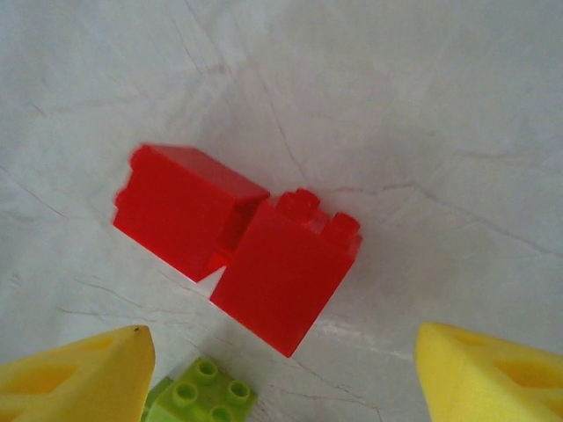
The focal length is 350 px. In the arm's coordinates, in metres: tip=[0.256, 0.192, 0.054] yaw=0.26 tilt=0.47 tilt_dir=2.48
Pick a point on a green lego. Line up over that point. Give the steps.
Green lego: pixel (204, 395)
Going straight down, the gripper lands at: (293, 325)
Error right in the image ~ -0.041 m
Error up in the image ~ -0.041 m
Image right, in the arm's axes = (cos(yaw), sin(yaw)) = (cos(0.26), sin(0.26)) = (0.966, 0.257)
Image up, in the arm's axes = (-sin(yaw), cos(yaw)) = (-0.257, 0.966)
Move = error right * image right + error up * image up = -0.041 * (0.966, 0.257) + (-0.041) * (-0.257, 0.966) = (-0.029, -0.050) m
New position = tip + move = (0.256, 0.192) + (-0.029, -0.050) = (0.227, 0.142) m
Distance to move = sqrt((-0.029)**2 + (-0.050)**2) = 0.058 m
Lined up before moving (within 0.02 m)? 0.058 >= 0.02, so no
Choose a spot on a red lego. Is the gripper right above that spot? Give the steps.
Red lego: pixel (296, 252)
Going straight down, the gripper lands at: (293, 325)
Error right in the image ~ 0.002 m
Error up in the image ~ 0.022 m
Image right, in the arm's axes = (cos(yaw), sin(yaw)) = (cos(0.26), sin(0.26)) = (0.966, 0.257)
Image up, in the arm's axes = (-sin(yaw), cos(yaw)) = (-0.257, 0.966)
Move = error right * image right + error up * image up = 0.002 * (0.966, 0.257) + 0.022 * (-0.257, 0.966) = (-0.004, 0.022) m
New position = tip + move = (0.256, 0.192) + (-0.004, 0.022) = (0.252, 0.214) m
Distance to move = sqrt((-0.004)**2 + 0.022**2) = 0.022 m
Lined up (within 0.02 m)? 0.022 >= 0.02, so no
